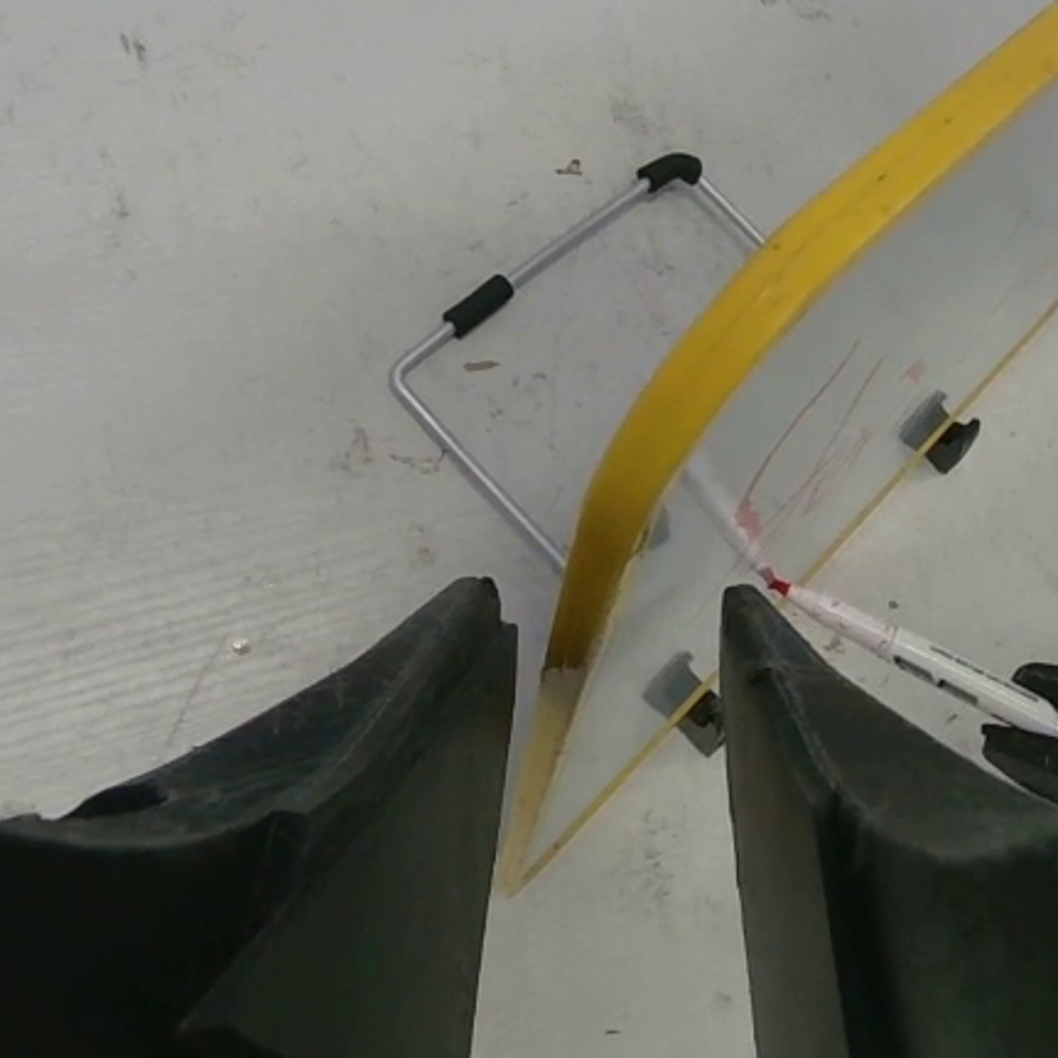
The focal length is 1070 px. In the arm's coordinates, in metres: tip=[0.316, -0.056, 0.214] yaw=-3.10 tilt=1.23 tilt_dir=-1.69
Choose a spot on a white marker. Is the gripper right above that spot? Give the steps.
White marker: pixel (1015, 700)
Going straight down, the gripper lands at: (357, 717)
Offset right in the image ≈ 0.147 m
Offset up in the image ≈ 0.001 m
Image right, in the arm's axes = (cos(yaw), sin(yaw)) = (cos(-3.10), sin(-3.10)) = (-0.999, -0.042)
Image up, in the arm's axes = (-sin(yaw), cos(yaw)) = (0.042, -0.999)
Move = offset right × image right + offset up × image up = 0.147 × (-0.999, -0.042) + 0.001 × (0.042, -0.999) = (-0.147, -0.007) m
Target = tip + move = (0.316, -0.056) + (-0.147, -0.007) = (0.169, -0.063) m
Length of the move = √((-0.147)² + (-0.007)²) = 0.147 m
Lined up (within 0.02 m)? 0.147 ≥ 0.02, so no
